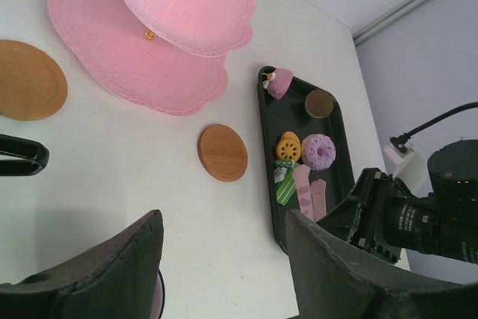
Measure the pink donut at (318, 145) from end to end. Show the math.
True span ≈ 6.7 cm
Endpoints: (319, 134), (319, 170)
Span in the image = 170 - 134 = 36 px
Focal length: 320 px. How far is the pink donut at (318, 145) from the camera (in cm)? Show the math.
Depth = focal length · true span / span in the image = 320 · 6.7 / 36 = 59.6 cm
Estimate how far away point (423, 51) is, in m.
0.795
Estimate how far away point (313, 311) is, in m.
0.101
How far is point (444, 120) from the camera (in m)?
0.750
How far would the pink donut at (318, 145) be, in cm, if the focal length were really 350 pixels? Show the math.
Depth = focal length · true span / span in the image = 350 · 6.7 / 36 = 65.1 cm
